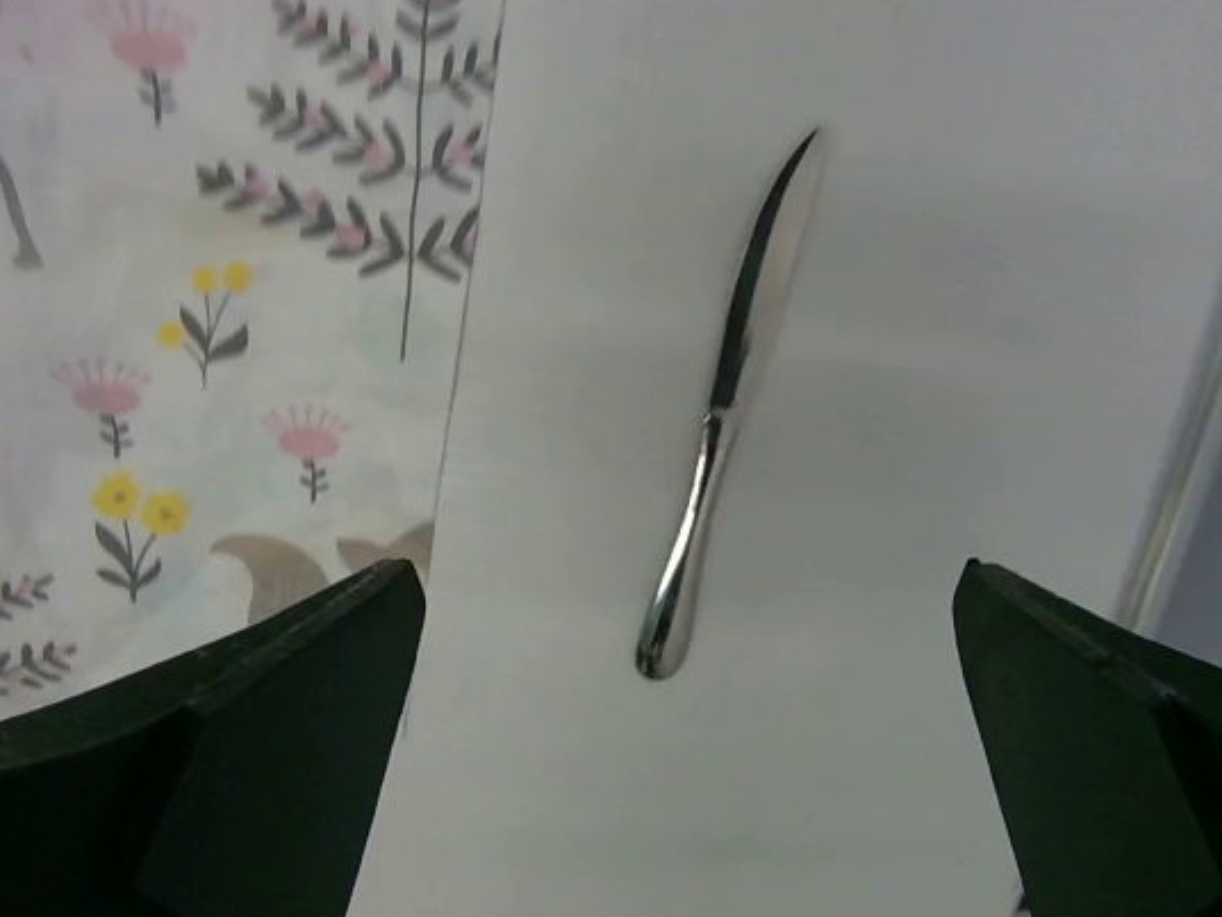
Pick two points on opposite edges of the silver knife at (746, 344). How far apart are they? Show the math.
Physical size ≈ 18.3 cm
Edges: (656, 679), (801, 141)
Size in the image = √((801 − 656)² + (679 − 141)²) = 557 px
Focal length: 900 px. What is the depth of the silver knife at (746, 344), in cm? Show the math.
Distance = focal length × physical size / size in the image = 900 × 18.3 / 557 = 29.6 cm
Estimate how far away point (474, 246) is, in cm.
25.9
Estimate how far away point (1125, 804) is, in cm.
9.0
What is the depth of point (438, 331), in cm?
26.5
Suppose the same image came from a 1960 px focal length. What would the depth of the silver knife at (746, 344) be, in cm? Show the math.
Distance = focal length × physical size / size in the image = 1960 × 18.3 / 557 = 64.4 cm
